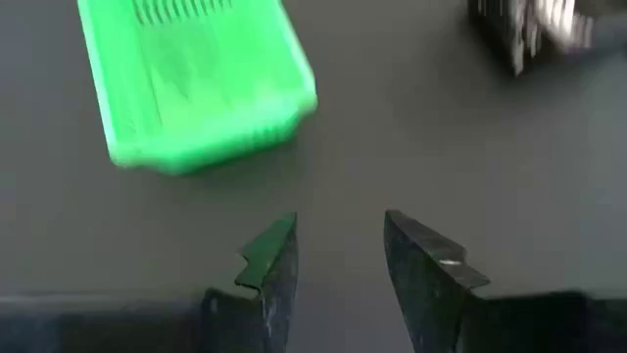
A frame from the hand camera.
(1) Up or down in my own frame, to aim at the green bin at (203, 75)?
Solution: Up
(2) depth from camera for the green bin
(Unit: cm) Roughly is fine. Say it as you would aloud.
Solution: Twenty-four centimetres
